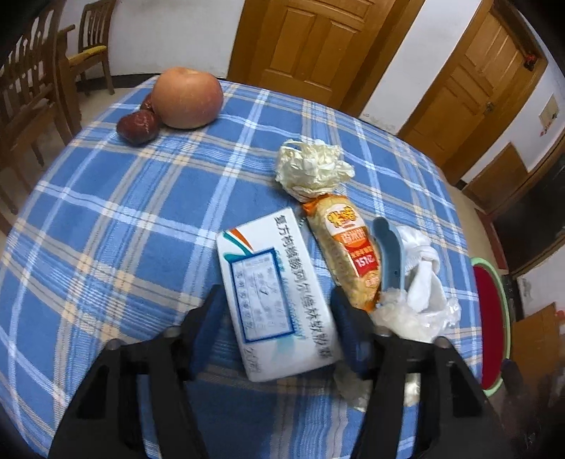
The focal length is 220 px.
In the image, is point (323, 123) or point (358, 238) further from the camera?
point (323, 123)

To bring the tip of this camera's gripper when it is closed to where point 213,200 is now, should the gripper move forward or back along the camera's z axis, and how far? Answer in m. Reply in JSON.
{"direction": "forward", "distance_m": 0.028}

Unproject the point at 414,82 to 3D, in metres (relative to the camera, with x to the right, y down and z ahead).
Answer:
(0.919, -1.033, 0.997)

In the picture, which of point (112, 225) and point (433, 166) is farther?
point (433, 166)

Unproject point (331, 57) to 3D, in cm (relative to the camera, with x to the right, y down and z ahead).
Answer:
(36.8, -126.1, 113.9)

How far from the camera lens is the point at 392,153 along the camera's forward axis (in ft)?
0.924

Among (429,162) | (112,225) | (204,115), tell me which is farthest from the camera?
(429,162)

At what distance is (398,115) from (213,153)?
1.643 metres

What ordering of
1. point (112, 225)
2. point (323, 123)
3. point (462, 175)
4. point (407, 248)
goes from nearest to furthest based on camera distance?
1. point (112, 225)
2. point (407, 248)
3. point (323, 123)
4. point (462, 175)

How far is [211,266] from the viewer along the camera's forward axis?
13.4 centimetres

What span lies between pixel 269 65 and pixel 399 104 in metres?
0.989

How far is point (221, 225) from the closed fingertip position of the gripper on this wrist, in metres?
0.061

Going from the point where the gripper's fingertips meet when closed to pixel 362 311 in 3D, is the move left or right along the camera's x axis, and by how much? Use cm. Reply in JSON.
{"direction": "right", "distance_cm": 3.8}

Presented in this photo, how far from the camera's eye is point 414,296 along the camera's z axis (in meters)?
0.127

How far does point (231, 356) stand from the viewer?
0.109 meters

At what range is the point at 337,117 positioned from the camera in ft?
0.947

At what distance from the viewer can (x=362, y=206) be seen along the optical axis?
0.200m

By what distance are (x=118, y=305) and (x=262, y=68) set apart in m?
1.741

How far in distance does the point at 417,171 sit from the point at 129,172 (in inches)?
14.74

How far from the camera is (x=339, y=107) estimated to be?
1.479 m

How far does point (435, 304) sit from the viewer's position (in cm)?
13.2

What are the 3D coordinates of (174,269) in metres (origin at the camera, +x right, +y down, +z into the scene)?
(-0.067, 0.023, 0.126)

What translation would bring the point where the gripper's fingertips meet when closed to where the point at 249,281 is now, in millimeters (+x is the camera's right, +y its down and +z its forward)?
(-16, -9, -17)

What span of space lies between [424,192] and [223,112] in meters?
0.288

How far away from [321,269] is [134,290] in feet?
0.423

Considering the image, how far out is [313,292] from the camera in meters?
0.105

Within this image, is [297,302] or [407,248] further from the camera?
[407,248]
